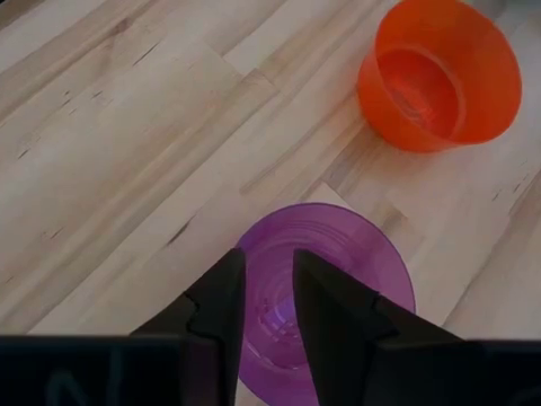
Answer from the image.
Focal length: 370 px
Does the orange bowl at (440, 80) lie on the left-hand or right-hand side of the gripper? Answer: right
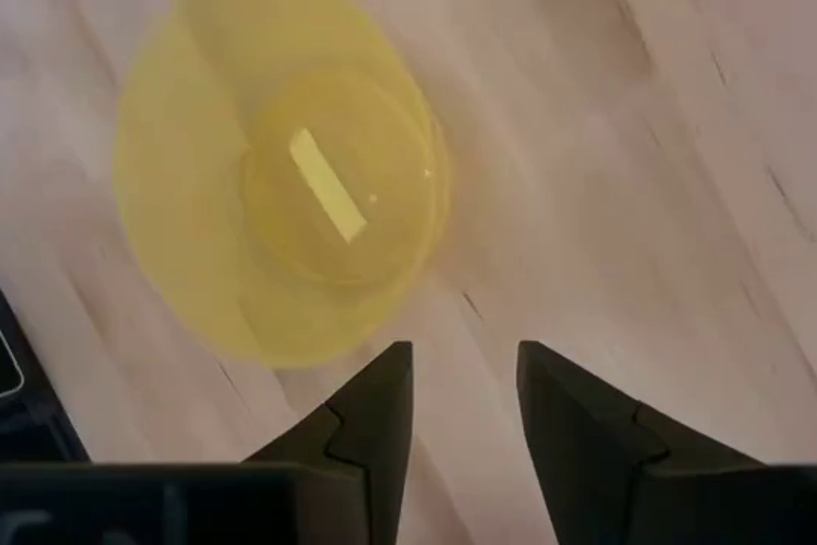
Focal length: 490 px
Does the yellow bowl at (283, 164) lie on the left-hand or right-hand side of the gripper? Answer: left
